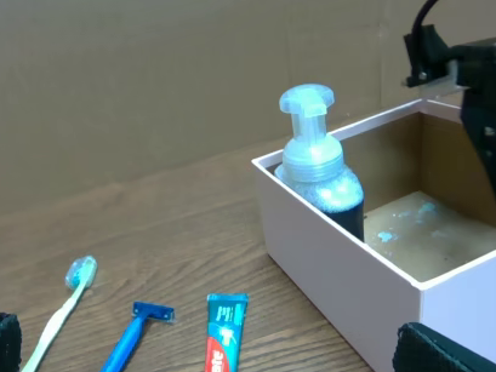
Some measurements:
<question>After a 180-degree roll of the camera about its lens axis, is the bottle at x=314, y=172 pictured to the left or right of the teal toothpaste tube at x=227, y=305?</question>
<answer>left</answer>
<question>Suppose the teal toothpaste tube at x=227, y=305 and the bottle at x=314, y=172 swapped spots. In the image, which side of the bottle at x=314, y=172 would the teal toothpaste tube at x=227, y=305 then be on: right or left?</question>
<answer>right</answer>
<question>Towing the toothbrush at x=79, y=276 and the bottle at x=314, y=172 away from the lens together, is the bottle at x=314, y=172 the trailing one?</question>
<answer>yes</answer>
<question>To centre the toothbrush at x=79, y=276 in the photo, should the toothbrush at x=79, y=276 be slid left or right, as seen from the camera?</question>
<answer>right</answer>
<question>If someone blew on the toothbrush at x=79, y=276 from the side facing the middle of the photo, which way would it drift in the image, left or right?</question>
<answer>left</answer>
